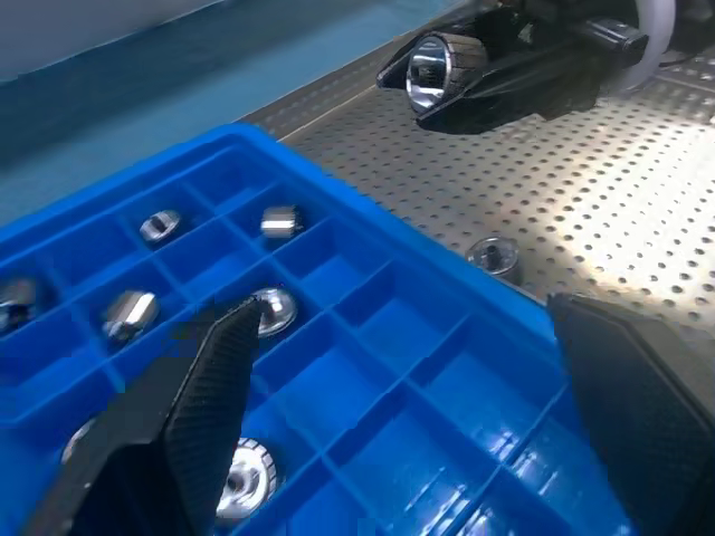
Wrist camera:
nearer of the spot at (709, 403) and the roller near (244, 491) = The spot at (709, 403)
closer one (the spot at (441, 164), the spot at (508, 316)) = The spot at (508, 316)
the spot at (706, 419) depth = 5.8cm
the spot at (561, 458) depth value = 20.9cm
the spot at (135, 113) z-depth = 49.5cm
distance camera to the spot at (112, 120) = 48.9cm
